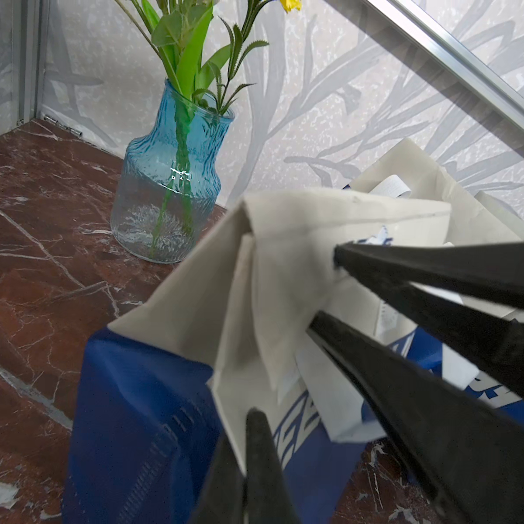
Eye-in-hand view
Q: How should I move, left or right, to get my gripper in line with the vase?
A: Left.
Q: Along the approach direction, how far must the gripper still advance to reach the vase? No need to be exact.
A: Approximately 277 millimetres.
